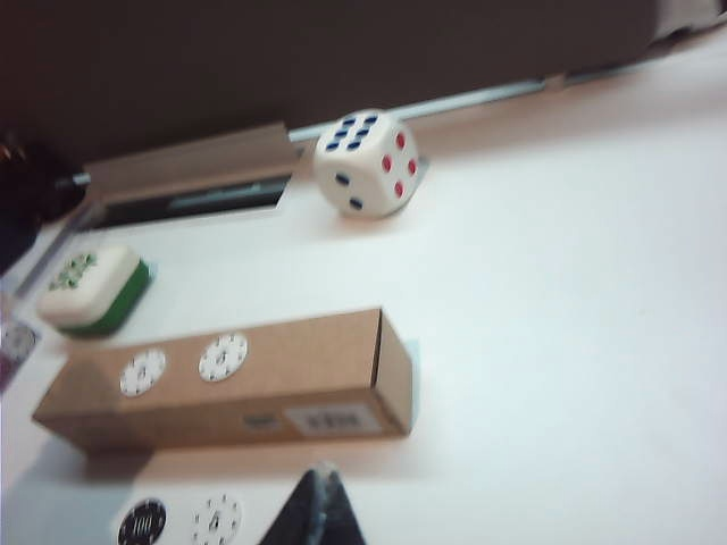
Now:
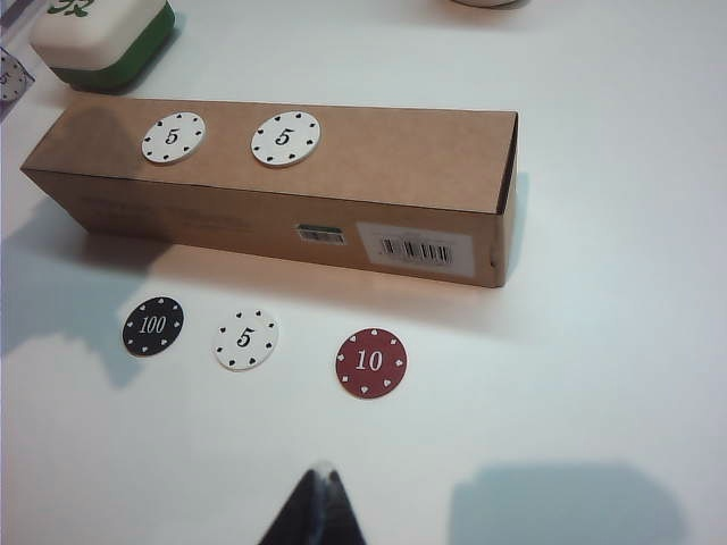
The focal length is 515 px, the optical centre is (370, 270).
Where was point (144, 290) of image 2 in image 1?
[133, 497]
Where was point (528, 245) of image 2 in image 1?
[422, 397]
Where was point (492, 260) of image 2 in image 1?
[388, 417]
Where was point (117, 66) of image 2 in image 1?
[106, 317]
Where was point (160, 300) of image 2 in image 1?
[147, 501]
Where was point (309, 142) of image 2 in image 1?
[239, 358]
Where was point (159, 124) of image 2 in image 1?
[132, 365]
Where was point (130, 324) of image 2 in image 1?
[123, 528]
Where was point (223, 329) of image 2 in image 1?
[197, 517]
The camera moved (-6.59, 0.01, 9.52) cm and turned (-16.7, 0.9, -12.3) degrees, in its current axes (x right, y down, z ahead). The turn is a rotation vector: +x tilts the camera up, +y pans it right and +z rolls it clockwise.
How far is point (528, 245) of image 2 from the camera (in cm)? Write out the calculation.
Same point in image 1: (422, 397)
Lens distortion: small
With the camera's turn undone = (422, 397) rotated by (16.7, -0.9, 12.3) degrees = (401, 252)
Disparity in x = 401 - 528 = -127 px
Pixels from centre = 401 - 370 = 31 px
Depth = (focal length * move right - pixels from centre * move ahead) / disparity = (515 * (-6.59) - 31 * 9.52) / (-127) = (-3393.85 - 295.12) / (-127) = -3688.97 / (-127) = 29.0 cm
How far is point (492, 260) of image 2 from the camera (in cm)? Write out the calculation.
Same point in image 1: (388, 417)
Lens distortion: small
With the camera's turn undone = (388, 417) rotated by (16.7, -0.9, 12.3) degrees = (365, 264)
Disparity in x = 365 - 492 = -127 px
Pixels from centre = 365 - 370 = -5 px
Depth = (focal length * move right - pixels from centre * move ahead) / disparity = (515 * (-6.59) - (-5) * 9.52) / (-127) = (-3393.85 - (-47.6)) / (-127) = -3346.25 / (-127) = 26.3 cm
